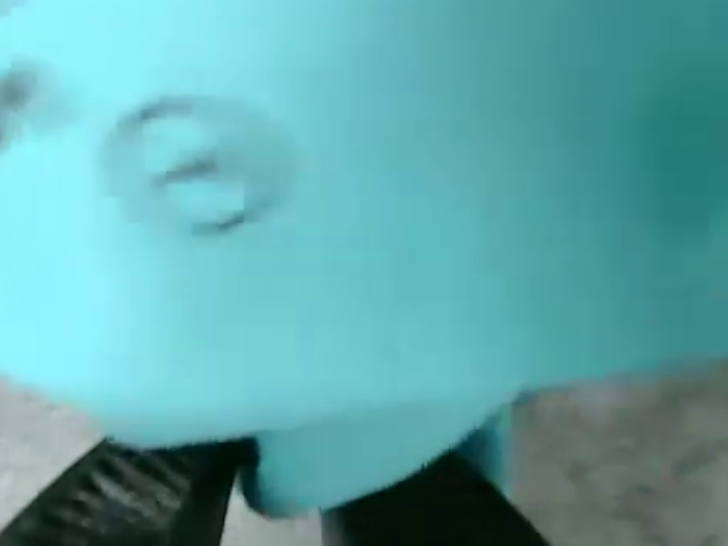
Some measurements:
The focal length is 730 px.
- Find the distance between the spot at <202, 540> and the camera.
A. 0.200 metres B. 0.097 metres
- B. 0.097 metres
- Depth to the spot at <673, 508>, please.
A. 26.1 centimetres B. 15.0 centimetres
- B. 15.0 centimetres
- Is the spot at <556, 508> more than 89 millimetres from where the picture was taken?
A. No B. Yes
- B. Yes
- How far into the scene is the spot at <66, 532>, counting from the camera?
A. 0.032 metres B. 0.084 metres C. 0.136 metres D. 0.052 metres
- B. 0.084 metres
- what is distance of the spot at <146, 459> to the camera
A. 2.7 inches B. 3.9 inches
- B. 3.9 inches
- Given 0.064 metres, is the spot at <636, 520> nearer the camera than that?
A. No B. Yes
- A. No
